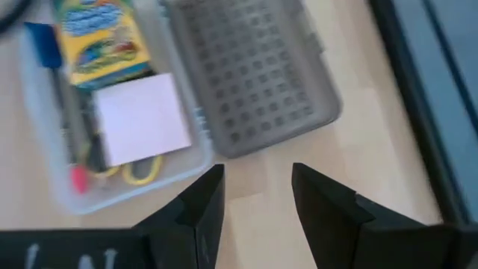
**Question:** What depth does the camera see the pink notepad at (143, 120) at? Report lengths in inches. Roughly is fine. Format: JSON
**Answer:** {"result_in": 9}

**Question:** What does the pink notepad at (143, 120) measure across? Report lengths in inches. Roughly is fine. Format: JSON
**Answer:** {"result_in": 3}

